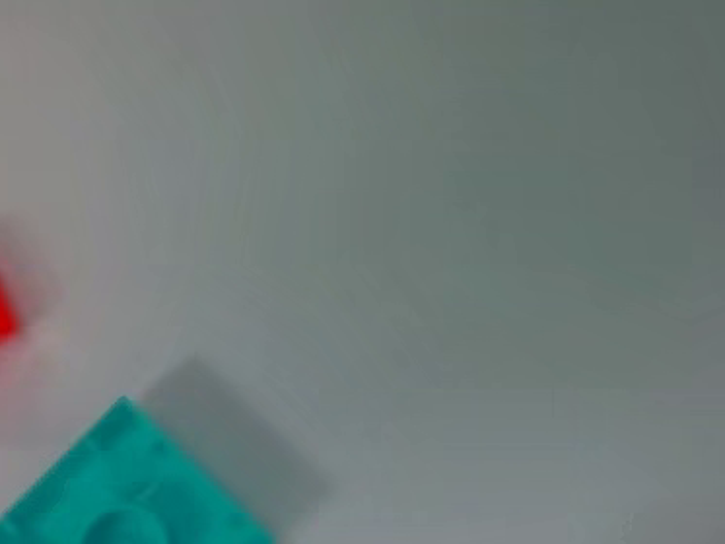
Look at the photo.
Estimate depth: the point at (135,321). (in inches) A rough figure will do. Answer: 8 in
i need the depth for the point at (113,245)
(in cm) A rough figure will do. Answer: 19 cm
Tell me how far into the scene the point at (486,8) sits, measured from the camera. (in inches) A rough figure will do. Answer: 8 in
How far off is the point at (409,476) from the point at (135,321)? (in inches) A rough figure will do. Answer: 2 in
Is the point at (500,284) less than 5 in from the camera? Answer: no
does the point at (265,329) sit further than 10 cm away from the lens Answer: yes
